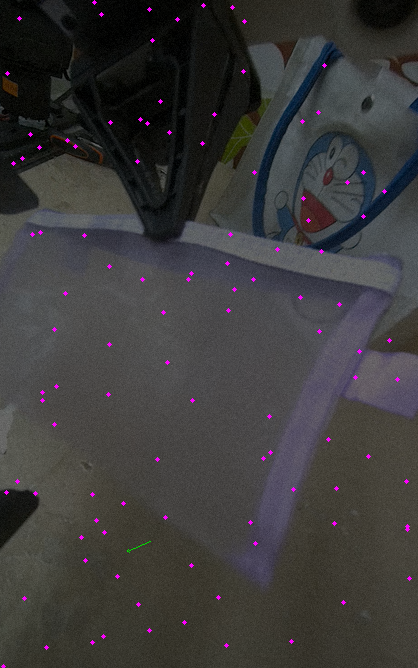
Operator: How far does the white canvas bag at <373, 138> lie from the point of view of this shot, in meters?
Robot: 0.295 m
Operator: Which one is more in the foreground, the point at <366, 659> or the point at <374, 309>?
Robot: the point at <374, 309>
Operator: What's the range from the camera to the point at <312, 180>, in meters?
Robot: 0.374 m
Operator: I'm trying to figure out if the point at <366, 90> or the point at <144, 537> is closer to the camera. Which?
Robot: the point at <144, 537>
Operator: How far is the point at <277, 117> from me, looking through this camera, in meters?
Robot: 0.395 m
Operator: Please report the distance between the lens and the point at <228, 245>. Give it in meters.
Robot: 0.130 m
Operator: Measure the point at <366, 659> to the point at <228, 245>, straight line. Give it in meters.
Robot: 0.291 m
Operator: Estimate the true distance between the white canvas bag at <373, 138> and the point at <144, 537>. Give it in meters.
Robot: 0.378 m
